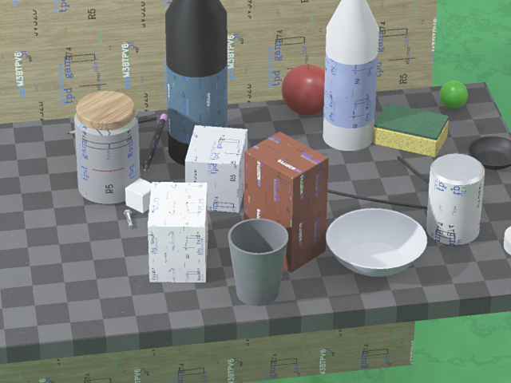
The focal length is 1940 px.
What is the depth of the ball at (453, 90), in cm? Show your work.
True size ~ 4.1 cm
Edge pixels: (453, 80), (453, 108)
Size in the image = 108 - 80 = 28 px
Distance = focal length * true size / size in the image = 1940 * 4.1 / 28 = 284.1 cm
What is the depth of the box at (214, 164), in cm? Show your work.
True size ~ 12.1 cm
Edge pixels: (211, 210), (218, 127)
Size in the image = sqrt((218 - 211)**2 + (210 - 127)**2) = 83 px
Distance = focal length * true size / size in the image = 1940 * 12.1 / 83 = 282.8 cm
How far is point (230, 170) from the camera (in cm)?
271.0
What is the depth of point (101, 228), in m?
2.719
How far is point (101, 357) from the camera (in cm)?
367.5
